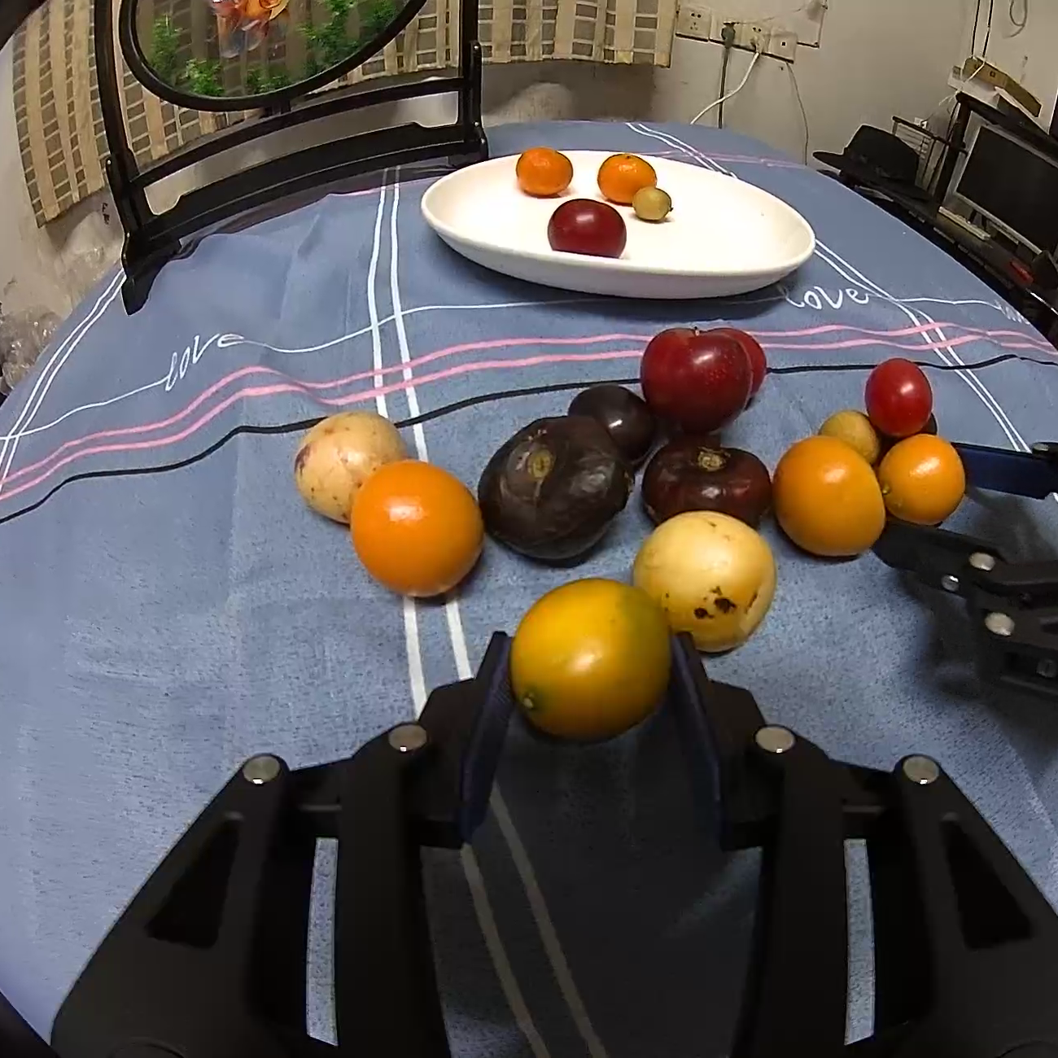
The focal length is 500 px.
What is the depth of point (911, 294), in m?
0.28
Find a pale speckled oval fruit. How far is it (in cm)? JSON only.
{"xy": [347, 446], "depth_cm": 14.2}
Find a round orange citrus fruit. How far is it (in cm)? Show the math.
Pixel: (415, 519)
Edge pixels: (376, 580), (454, 477)
Apparent span = sqrt((454 - 376)^2 + (580 - 477)^2) = 129 px
Actual span: about 3.5 cm
Depth = focal length * actual span / apparent span = 500 * 3.5 / 129 = 13.6 cm
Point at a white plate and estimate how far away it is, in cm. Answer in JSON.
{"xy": [727, 240], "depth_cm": 29.9}
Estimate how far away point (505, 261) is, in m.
0.22
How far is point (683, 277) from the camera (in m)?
0.21
